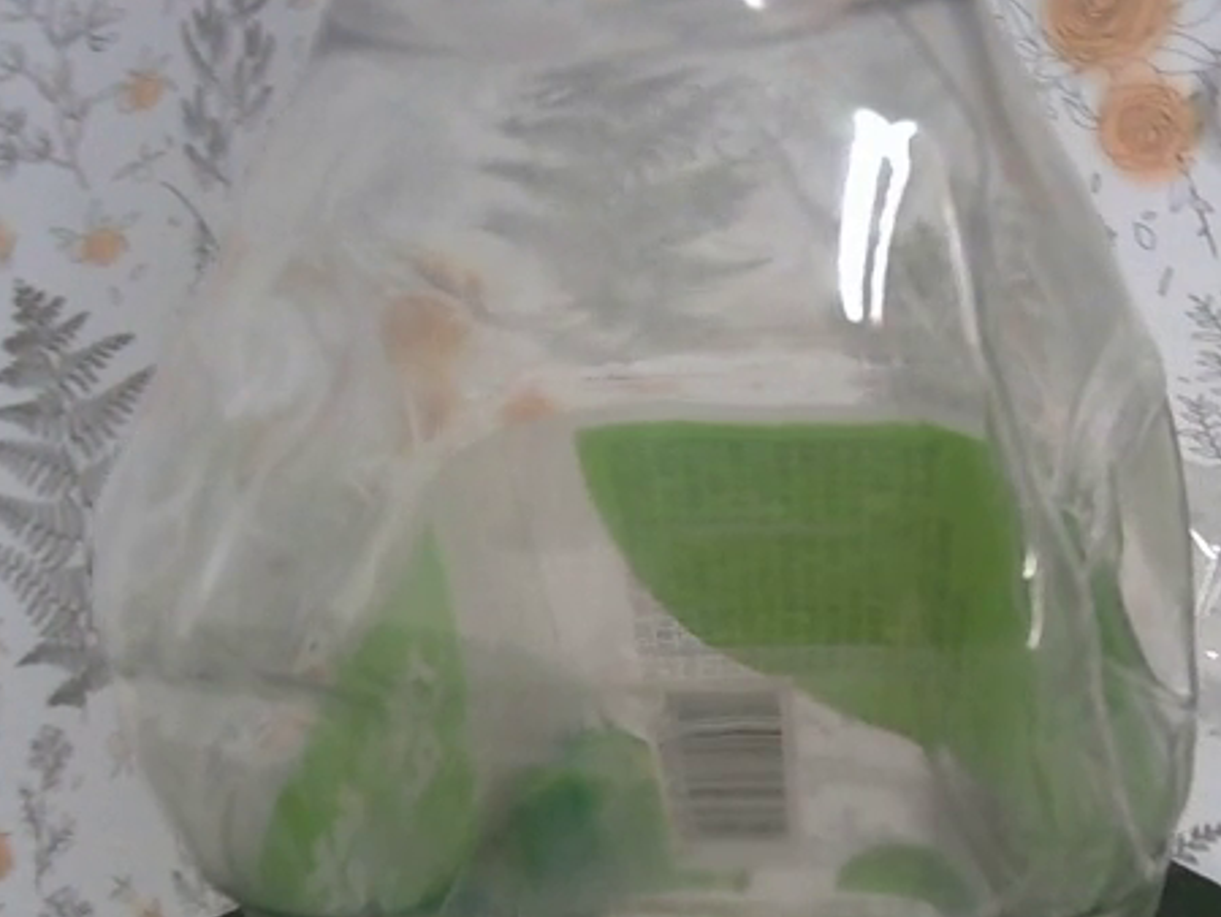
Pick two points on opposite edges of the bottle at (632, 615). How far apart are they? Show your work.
Real span ~ 36.8 cm
Opposite edges: (99, 615), (1189, 615)
Apparent span = 1189 - 99 = 1090 px
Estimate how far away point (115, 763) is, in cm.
37.5
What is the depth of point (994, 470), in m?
0.32
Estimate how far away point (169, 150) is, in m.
0.38
